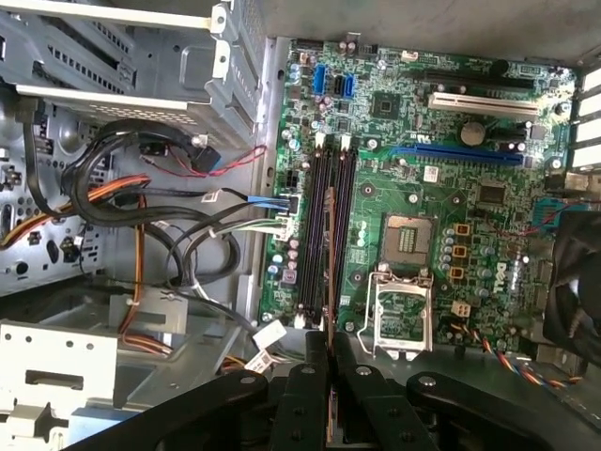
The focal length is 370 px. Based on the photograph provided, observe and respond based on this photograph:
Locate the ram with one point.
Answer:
(331,272)

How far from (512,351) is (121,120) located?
0.351 meters

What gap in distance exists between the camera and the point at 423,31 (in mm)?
279

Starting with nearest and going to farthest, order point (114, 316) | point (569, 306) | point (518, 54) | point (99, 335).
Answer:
point (99, 335), point (569, 306), point (114, 316), point (518, 54)

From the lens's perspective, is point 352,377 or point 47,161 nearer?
point 352,377

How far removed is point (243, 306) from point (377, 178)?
16.0cm

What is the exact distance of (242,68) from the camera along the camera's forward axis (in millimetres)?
235

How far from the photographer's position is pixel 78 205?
0.217m

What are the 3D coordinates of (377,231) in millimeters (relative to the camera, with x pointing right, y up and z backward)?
(65, -2, -316)

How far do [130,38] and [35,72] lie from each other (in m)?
0.122

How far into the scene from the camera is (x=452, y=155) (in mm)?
304

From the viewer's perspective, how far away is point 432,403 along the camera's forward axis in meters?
0.100

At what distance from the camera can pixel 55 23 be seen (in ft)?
0.730

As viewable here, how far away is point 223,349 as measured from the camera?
0.850ft

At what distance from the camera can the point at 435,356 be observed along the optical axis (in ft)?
1.023

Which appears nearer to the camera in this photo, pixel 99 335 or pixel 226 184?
pixel 99 335

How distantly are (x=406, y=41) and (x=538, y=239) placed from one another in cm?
19.8

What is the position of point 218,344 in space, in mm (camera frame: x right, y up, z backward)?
(-60, -84, -270)
